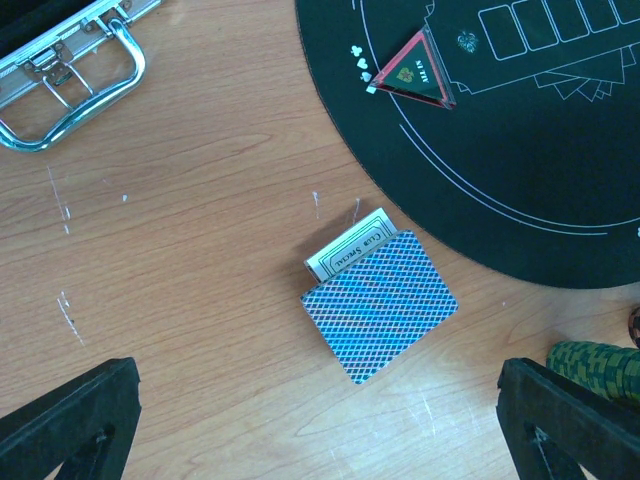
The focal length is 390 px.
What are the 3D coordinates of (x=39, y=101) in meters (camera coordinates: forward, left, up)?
(0.253, 0.181, 0.092)

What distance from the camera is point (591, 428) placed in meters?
0.063

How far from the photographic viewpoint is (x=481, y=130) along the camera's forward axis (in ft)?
1.035

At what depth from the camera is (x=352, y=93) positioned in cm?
29.7

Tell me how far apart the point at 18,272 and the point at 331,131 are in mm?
227

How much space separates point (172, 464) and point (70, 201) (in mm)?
181

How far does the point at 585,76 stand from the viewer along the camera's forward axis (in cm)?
34.2

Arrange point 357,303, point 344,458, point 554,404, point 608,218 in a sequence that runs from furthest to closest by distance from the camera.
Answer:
1. point 608,218
2. point 344,458
3. point 357,303
4. point 554,404

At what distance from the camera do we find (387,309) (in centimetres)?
24.6

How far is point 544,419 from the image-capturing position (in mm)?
75

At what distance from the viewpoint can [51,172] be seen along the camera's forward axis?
251 millimetres

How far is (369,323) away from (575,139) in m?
0.251

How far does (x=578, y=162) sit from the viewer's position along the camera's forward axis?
0.330 m

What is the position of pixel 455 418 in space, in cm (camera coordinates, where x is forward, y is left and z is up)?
(28.6, -10.3, -13.0)

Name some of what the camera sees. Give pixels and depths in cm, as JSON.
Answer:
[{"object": "card deck", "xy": [385, 305], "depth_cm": 24.6}]

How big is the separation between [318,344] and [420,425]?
0.096m

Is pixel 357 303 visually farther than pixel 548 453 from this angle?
Yes

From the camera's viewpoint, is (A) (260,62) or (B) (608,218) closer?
(A) (260,62)
